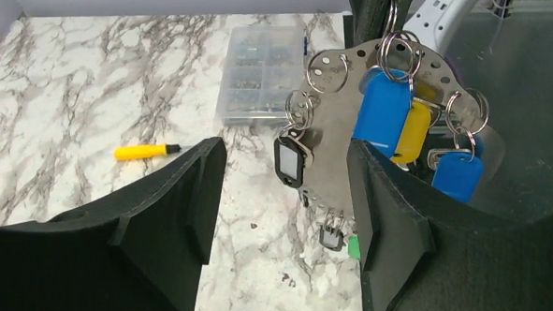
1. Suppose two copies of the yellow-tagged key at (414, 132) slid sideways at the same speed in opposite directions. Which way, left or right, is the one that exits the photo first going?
right
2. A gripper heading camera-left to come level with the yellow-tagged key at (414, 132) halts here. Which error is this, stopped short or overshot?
overshot
